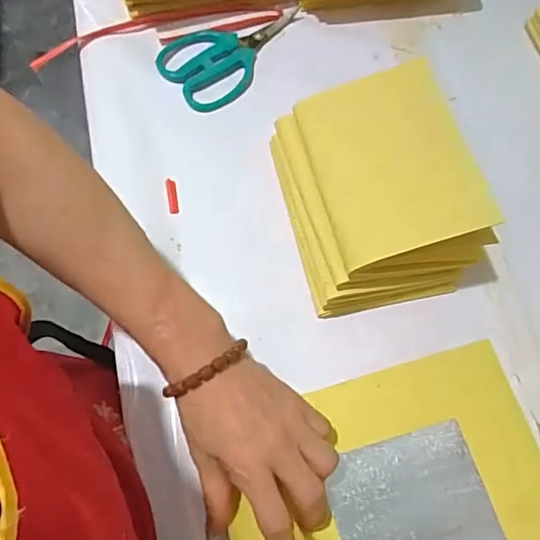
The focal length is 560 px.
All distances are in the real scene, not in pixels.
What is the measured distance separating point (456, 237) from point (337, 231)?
82 millimetres

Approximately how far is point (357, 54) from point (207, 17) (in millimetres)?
155

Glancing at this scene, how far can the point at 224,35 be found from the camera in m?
0.547

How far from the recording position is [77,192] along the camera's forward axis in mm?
308

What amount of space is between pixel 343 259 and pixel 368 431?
0.124m

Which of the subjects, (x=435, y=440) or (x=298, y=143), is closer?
(x=435, y=440)

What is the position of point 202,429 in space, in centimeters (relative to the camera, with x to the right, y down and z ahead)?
(-4.1, 9.6, 33.7)

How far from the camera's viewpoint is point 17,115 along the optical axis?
300 mm

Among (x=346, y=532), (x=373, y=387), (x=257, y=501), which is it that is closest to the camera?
(x=257, y=501)

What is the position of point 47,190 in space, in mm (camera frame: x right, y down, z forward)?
(-120, -43, 301)

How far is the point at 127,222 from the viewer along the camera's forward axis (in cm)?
34.1

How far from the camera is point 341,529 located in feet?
1.221

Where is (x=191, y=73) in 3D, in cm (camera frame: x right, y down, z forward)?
(-7.4, -18.6, 52.8)

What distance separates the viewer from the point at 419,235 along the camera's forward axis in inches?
15.03

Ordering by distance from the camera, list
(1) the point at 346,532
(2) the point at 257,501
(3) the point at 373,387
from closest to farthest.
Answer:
1. (2) the point at 257,501
2. (1) the point at 346,532
3. (3) the point at 373,387

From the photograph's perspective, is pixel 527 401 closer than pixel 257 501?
No

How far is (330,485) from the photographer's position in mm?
384

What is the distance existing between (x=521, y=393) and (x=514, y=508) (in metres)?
0.086

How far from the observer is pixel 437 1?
0.570 m

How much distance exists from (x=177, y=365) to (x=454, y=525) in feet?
0.712

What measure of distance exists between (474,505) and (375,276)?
0.170 metres

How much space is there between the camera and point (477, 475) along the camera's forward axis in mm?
390

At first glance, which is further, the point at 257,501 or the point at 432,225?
the point at 432,225
